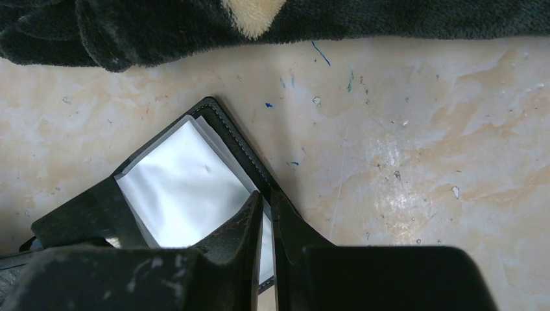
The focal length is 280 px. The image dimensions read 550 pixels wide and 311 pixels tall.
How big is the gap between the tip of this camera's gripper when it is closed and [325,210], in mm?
32

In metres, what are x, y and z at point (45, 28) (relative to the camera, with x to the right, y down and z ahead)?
(-0.113, -0.064, 0.137)

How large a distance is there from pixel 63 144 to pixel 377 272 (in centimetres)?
19.8

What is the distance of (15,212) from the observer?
0.581 feet

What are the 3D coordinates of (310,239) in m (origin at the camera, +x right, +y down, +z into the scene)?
(0.011, 0.025, 0.084)

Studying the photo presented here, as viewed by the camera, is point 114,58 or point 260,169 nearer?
point 114,58

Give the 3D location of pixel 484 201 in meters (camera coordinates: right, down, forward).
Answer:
(0.106, 0.022, 0.141)

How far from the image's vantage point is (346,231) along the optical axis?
15.1 centimetres

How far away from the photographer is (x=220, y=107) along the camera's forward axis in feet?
0.50

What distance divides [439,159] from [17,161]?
24.8 cm

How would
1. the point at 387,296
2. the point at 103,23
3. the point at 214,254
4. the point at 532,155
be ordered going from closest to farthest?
the point at 387,296 < the point at 214,254 < the point at 103,23 < the point at 532,155

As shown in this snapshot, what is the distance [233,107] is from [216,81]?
0.058ft

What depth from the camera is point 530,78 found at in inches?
5.27

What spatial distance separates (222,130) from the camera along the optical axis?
0.493 ft

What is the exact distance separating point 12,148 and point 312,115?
7.37 inches

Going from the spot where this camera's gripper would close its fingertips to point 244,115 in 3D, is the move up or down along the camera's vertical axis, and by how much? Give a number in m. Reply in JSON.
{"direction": "up", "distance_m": 0.043}

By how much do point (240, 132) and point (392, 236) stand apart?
0.10 meters

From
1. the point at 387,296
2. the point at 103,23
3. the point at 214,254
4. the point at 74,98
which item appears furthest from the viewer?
the point at 74,98

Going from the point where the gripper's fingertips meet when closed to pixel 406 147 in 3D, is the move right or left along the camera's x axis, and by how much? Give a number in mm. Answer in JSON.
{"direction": "right", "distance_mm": 71}

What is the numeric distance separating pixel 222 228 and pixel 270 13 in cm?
7.7

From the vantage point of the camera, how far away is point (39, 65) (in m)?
0.17

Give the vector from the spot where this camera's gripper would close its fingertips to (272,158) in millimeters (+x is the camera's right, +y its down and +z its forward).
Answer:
(3, -20, 4)

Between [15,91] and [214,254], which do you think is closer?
[214,254]

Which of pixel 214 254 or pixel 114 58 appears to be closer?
pixel 214 254

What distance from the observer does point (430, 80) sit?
0.459 ft

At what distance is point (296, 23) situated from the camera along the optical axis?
10.5 centimetres

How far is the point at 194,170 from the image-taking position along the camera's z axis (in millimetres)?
149
